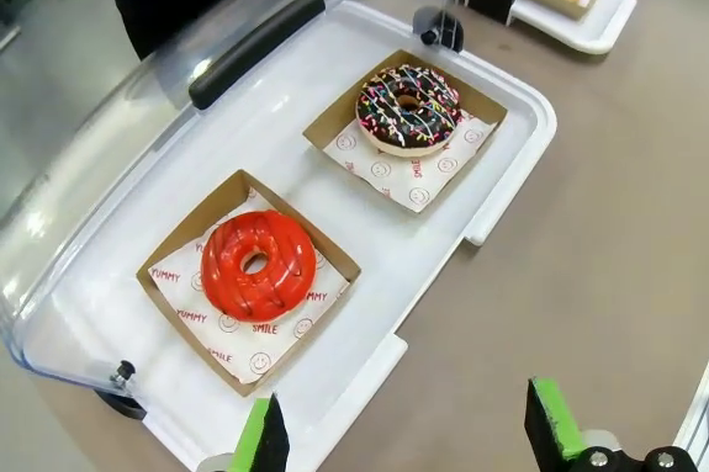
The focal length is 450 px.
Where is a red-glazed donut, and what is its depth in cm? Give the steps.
Pixel: (264, 295)
Edges: (258, 212), (258, 321)
Span in pixels = 321 - 212 = 109 px
Real span ~ 8.5 cm
Distance = focal length * real span / span in pixels = 450 * 8.5 / 109 = 35.1 cm
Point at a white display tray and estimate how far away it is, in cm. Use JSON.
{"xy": [96, 309], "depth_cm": 33.8}
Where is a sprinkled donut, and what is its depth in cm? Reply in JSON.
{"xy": [407, 106], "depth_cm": 39.3}
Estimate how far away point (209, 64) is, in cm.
20.5
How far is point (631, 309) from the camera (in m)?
0.366
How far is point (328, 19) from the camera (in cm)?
46.4
